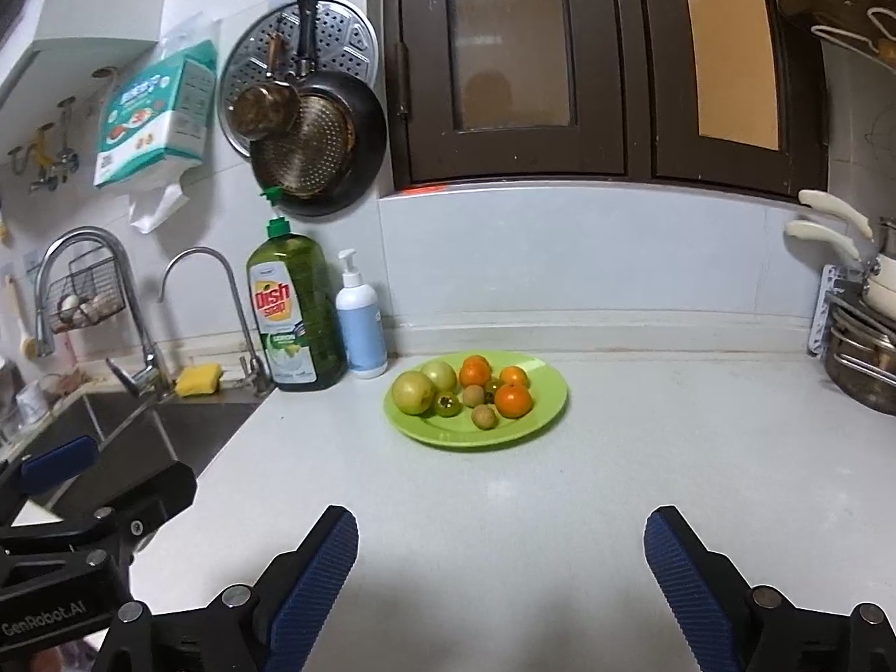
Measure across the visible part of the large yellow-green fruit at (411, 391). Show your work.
Actual size ≈ 5.3 cm
Opposite edges: (397, 376), (428, 410)
Size in pixels = √((428 - 397)² + (410 - 376)²) = 46 px
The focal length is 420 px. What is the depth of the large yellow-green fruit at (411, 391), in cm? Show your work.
Distance = focal length × actual size / size in pixels = 420 × 5.3 / 46 = 48.4 cm
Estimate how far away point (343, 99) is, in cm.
42.7
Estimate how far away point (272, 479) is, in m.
0.40
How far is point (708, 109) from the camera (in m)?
0.49
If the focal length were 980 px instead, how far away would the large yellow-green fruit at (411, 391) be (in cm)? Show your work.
Distance = focal length × actual size / size in pixels = 980 × 5.3 / 46 = 112.9 cm
